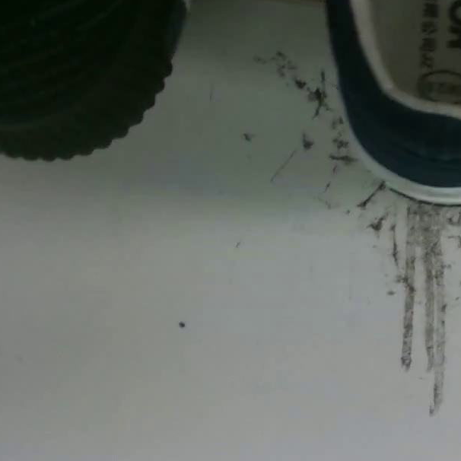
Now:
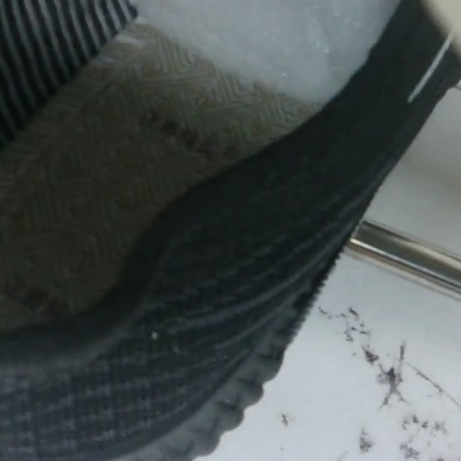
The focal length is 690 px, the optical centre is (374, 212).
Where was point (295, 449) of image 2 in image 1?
[257, 156]
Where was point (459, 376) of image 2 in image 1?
hidden
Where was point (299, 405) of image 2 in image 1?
[254, 126]
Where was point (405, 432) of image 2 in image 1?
[333, 132]
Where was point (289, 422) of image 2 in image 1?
[249, 138]
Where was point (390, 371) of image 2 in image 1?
[316, 91]
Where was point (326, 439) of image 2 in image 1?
[277, 145]
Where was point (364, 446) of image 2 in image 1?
[305, 146]
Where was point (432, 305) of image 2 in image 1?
hidden
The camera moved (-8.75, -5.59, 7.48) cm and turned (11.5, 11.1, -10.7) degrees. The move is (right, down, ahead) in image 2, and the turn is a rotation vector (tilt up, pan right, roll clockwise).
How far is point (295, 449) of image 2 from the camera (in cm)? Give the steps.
Same point in image 1: (257, 156)
Lens distortion: small
Without the rotation = (257, 156) rotated by (-11.5, -11.1, 10.7) degrees = (113, 260)
Parallax in y = 260 - 449 = -189 px
Pixels from centre = 260 - 212 = 48 px
Depth = (focal length * move down - pixels from centre * move ahead) / parallax = (690 * (-5.59) - 48 * 7.48) / (-189) = (-3857.1 - 359.04) / (-189) = -4216.14 / (-189) = 22.3 cm
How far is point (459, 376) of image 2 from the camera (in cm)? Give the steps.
Same point in image 1: hidden, so can't triangulate
Depth ~ 23.8 cm
